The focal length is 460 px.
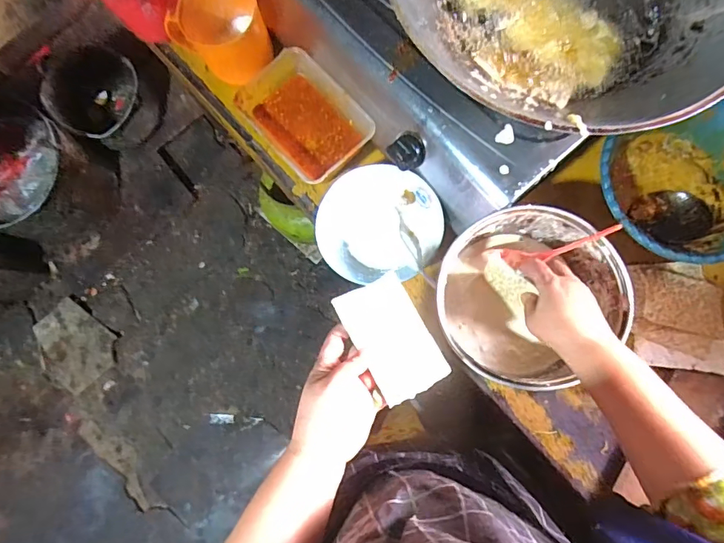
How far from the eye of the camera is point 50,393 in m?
1.303

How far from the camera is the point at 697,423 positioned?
1.224 ft

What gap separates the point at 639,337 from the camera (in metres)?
0.599

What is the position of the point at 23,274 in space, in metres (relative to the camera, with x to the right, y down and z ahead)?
(-0.901, 0.007, 1.255)

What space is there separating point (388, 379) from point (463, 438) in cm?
45.8

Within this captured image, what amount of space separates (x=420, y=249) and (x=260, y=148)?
0.278m

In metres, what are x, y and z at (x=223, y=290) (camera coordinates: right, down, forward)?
(-0.395, 0.054, 1.332)

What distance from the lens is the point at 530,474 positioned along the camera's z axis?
0.797 metres

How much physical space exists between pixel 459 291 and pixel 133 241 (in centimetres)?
111.0

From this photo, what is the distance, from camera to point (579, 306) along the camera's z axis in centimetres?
45.8

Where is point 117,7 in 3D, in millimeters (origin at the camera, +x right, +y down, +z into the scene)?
(-361, -390, 692)

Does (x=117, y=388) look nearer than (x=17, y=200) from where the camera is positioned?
No

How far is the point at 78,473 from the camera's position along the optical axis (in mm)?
1278

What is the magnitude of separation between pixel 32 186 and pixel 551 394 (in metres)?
1.251

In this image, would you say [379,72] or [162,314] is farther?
[162,314]

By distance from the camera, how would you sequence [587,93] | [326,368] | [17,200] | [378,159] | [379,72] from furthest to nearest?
1. [17,200]
2. [378,159]
3. [379,72]
4. [587,93]
5. [326,368]

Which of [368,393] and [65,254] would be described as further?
[65,254]

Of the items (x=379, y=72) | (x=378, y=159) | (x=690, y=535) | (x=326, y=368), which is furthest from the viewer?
(x=378, y=159)

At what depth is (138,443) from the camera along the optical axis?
126.1cm

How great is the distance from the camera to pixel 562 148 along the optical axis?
53.6cm

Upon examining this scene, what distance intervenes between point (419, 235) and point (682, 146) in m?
0.379

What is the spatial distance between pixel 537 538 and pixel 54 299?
1420 mm

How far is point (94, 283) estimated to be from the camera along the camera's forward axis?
134.9 cm
